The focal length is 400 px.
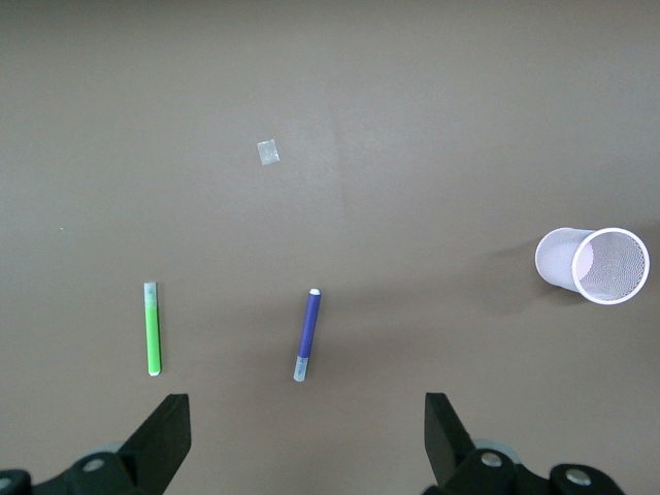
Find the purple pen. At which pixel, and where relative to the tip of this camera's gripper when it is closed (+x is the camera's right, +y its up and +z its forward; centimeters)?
(306, 334), offset (-2.5, -5.0, 37.7)

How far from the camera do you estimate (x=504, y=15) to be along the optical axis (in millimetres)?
499

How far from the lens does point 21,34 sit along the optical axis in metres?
0.502

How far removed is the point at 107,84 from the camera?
0.509 m

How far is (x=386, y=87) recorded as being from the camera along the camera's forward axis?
1.672 feet

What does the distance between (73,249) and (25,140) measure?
0.152 m

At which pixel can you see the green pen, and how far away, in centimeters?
[153, 328], 54.0 centimeters

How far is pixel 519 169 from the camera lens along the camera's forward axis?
1.714 feet

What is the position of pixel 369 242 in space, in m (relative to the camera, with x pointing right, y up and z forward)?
(0.049, 0.012, 0.534)

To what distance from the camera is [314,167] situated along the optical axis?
52.2 cm

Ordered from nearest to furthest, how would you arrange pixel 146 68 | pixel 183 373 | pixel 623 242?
1. pixel 623 242
2. pixel 146 68
3. pixel 183 373

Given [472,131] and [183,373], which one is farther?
[183,373]

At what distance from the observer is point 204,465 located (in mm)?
574

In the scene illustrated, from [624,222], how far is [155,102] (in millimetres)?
639

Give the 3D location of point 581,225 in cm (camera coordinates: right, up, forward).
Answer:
(33.2, 3.6, 53.2)

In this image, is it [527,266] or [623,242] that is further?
[527,266]

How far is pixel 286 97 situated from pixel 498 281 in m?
0.372

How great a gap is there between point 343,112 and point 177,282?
1.034ft

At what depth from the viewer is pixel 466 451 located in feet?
0.373
